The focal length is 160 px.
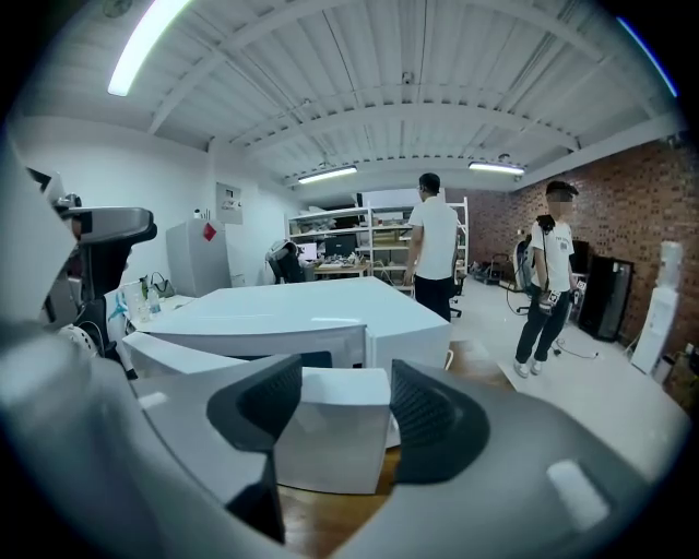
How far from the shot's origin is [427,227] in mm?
1171

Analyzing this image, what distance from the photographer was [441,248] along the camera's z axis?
3.818ft

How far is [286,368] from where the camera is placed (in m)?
0.083

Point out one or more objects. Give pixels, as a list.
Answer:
- door (327,430)

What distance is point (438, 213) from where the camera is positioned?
1.135 m

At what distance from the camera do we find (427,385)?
6.6cm

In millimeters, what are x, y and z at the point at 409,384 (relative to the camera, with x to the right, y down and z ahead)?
(34, 66, 78)

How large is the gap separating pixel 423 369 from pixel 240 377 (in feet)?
0.307

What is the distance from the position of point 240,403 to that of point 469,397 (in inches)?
3.79

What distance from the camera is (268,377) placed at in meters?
0.068

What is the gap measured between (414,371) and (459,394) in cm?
2.8

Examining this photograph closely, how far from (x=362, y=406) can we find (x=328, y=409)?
0.086 feet

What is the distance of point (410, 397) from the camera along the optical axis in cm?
7.5

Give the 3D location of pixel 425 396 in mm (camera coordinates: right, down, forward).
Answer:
(39, 65, 66)

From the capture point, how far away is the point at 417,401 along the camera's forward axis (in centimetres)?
7.0
